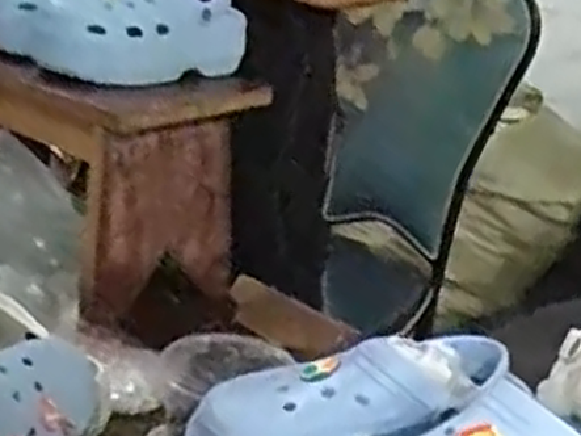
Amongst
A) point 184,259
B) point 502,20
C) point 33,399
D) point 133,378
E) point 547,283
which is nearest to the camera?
point 33,399

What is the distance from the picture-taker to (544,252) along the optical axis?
2450 mm

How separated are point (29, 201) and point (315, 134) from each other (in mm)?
396

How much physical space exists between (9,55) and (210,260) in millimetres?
324

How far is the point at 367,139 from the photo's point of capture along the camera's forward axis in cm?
203.3

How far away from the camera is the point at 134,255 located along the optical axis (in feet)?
3.630

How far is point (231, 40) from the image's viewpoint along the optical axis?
3.941 ft

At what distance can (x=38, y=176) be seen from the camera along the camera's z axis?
131.8 cm

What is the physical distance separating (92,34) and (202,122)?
0.485ft

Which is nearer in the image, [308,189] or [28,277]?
[28,277]

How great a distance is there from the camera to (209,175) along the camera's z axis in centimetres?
117.9

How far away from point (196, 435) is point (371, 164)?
1.438 meters

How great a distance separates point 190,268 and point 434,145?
1005 mm

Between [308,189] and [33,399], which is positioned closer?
[33,399]

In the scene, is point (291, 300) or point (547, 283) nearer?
point (291, 300)

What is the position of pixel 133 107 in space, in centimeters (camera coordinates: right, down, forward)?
(-16.8, -11.8, 110.9)

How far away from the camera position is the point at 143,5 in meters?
1.107

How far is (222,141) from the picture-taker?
1179 millimetres

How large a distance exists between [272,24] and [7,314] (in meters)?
0.536

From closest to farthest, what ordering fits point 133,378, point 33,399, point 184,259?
point 33,399 < point 133,378 < point 184,259

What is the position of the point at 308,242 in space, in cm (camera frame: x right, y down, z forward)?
(2.7, 3.6, 149.0)

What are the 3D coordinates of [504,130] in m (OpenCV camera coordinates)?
(0.555, -0.225, 2.657)

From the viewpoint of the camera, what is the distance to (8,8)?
3.658 ft
